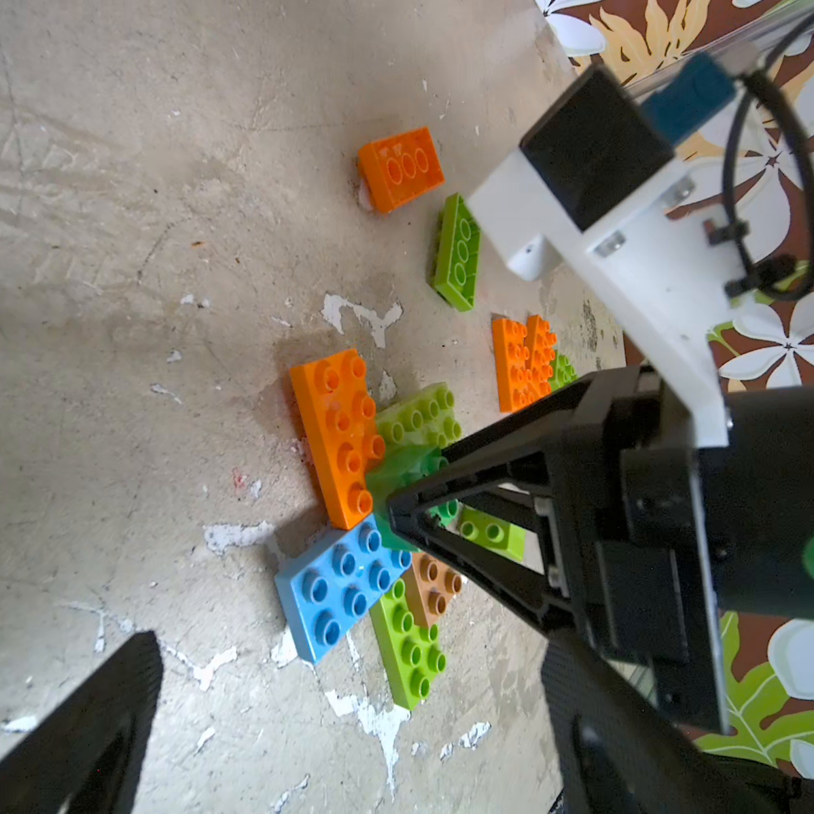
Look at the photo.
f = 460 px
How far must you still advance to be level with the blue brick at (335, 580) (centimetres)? Estimated 6.6cm.
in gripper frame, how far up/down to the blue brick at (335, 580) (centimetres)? For the arm to point straight at the blue brick at (335, 580), its up/down shift in gripper coordinates is 5.0cm down.
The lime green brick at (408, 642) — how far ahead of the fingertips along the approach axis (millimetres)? Approximately 79mm.
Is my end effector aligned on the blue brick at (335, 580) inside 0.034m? No
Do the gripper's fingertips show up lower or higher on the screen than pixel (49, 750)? The gripper's fingertips are higher in the photo.
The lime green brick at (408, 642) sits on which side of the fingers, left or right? Easy: right.
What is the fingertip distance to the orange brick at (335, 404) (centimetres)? About 10.5cm straight-line.
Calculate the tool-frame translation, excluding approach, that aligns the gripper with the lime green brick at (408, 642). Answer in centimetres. It's 2.3cm right and 10.2cm down in the gripper's frame.
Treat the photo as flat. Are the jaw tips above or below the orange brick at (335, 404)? In the photo, the jaw tips are below the orange brick at (335, 404).
